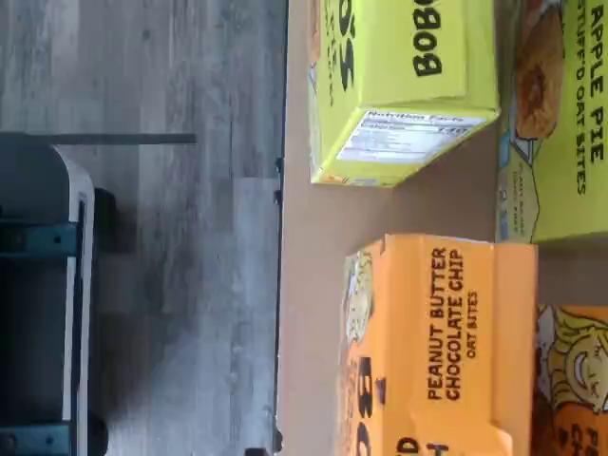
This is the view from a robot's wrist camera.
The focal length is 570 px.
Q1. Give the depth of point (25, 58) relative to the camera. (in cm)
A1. 95.7 cm

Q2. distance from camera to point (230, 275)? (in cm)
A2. 95.1 cm

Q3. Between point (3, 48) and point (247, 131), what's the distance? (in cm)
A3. 42.9 cm

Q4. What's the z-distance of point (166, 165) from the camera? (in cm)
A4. 95.5 cm

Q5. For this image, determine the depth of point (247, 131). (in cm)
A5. 95.4 cm

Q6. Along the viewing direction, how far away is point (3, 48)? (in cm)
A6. 95.8 cm

